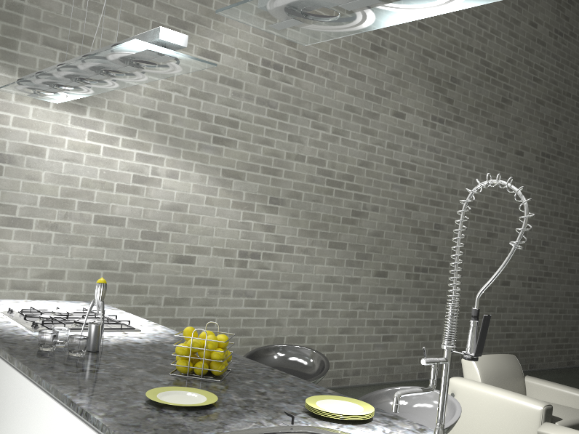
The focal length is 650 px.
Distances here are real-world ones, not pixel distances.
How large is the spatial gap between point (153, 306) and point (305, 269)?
163 centimetres

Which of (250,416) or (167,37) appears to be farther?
(167,37)

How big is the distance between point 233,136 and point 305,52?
1.17 m

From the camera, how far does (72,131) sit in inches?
189

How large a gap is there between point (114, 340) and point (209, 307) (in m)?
2.85

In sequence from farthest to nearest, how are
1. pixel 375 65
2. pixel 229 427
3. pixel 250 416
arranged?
pixel 375 65 > pixel 250 416 > pixel 229 427

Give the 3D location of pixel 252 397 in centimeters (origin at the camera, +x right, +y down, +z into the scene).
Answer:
(-12, 59, 210)

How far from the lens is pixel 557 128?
29.9 feet

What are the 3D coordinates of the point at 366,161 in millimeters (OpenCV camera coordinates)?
(805, -587, 6739)

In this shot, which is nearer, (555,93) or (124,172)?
(124,172)

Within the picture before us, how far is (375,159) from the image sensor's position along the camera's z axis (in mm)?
6830

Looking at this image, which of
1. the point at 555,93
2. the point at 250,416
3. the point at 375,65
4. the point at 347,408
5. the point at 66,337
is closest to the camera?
the point at 250,416

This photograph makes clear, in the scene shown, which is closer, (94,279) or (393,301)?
(94,279)

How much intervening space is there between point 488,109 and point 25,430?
7.12m

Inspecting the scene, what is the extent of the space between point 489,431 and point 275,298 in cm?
225

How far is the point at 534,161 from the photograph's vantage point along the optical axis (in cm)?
878

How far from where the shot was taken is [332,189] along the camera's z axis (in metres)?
6.46

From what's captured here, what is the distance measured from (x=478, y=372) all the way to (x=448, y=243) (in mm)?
2783

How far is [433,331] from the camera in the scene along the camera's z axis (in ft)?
24.9

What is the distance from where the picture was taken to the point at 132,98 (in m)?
5.09

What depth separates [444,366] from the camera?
155 cm

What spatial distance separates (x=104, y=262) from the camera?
5017 mm

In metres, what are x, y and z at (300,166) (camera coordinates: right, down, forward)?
(0.10, -0.48, 6.18)
